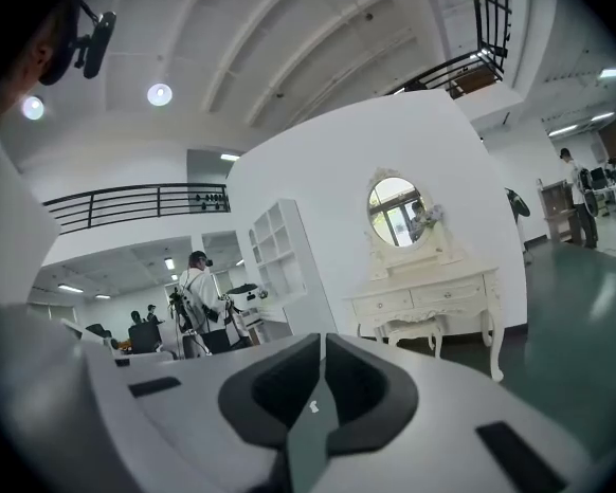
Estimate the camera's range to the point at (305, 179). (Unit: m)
1.827 meters.
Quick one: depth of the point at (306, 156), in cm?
176.7 centimeters.
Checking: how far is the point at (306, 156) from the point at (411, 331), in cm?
204.2 centimeters.
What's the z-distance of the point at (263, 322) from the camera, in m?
1.913 meters.
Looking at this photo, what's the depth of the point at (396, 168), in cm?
110.4 centimeters.
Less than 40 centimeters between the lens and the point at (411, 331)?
No.
